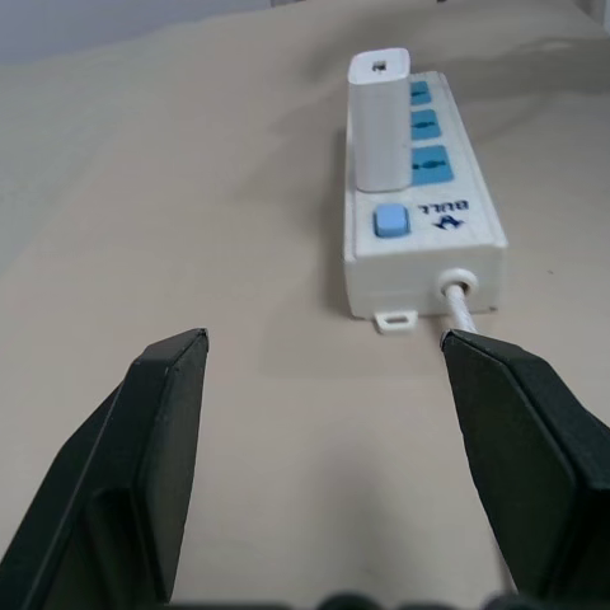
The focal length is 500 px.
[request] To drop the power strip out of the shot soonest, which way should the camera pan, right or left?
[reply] left
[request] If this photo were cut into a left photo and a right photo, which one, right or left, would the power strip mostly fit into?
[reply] right
